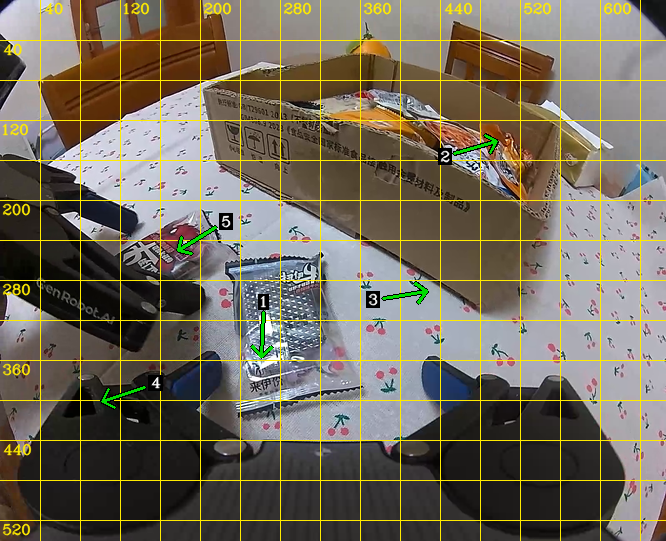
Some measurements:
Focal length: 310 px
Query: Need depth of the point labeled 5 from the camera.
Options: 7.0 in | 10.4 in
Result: 7.0 in
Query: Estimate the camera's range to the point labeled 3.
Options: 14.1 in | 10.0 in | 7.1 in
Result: 7.1 in
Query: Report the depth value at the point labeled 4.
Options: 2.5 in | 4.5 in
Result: 2.5 in
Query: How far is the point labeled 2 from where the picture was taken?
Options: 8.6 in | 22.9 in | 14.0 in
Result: 8.6 in
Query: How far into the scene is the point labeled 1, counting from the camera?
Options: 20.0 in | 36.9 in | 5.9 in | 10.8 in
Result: 5.9 in
